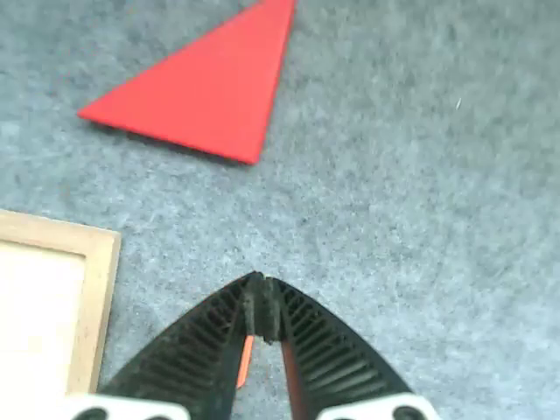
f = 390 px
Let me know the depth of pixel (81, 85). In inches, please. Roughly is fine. About 6 inches.
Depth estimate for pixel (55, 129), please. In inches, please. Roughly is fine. About 6 inches.
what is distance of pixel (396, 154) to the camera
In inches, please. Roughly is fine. About 7 inches.
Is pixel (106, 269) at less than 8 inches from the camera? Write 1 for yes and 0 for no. 1
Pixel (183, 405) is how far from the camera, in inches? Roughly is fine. About 3 inches.
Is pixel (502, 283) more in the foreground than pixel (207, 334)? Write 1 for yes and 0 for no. 0
